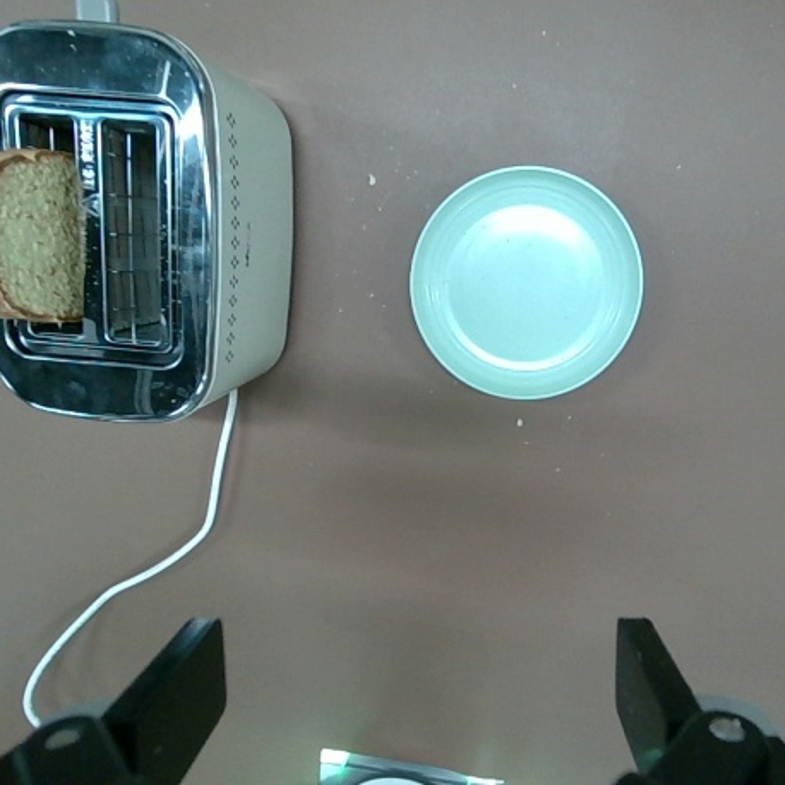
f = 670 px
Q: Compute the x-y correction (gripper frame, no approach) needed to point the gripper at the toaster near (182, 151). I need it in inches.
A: left by 6 and up by 7
